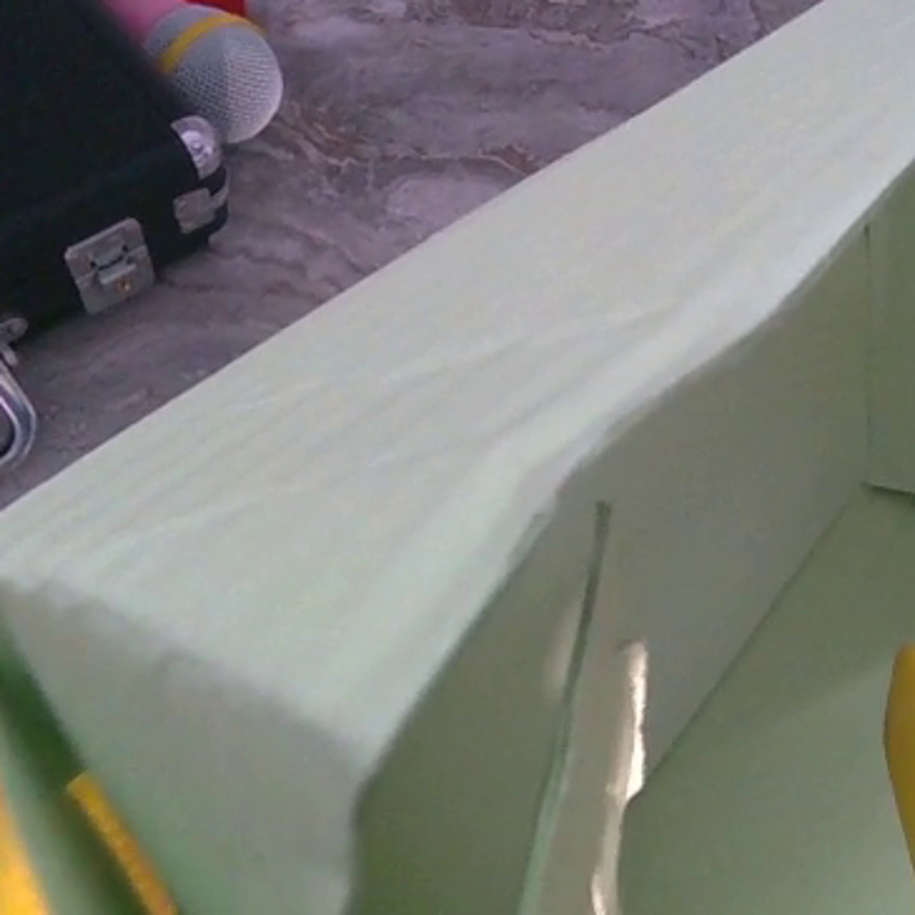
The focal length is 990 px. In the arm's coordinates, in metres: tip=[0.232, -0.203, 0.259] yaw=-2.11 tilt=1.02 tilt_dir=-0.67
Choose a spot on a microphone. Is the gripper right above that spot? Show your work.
Microphone: at (214, 56)
Where the gripper would land: (399, 869)
Error right in the image ≈ -0.094 m
Error up in the image ≈ 0.270 m
Image right, in the arm's axes = (cos(yaw), sin(yaw)) = (cos(-2.11), sin(-2.11)) = (-0.513, -0.858)
Image up, in the arm's axes = (-sin(yaw), cos(yaw)) = (0.858, -0.513)
Move = error right * image right + error up * image up = -0.094 * (-0.513, -0.858) + 0.270 * (0.858, -0.513) = (0.280, -0.058) m
New position = tip + move = (0.232, -0.203) + (0.280, -0.058) = (0.512, -0.261) m
Length of the move = sqrt(0.280^2 + (-0.058)^2) = 0.286 m
Lined up (within 0.02 m)? 0.286 >= 0.02, so no
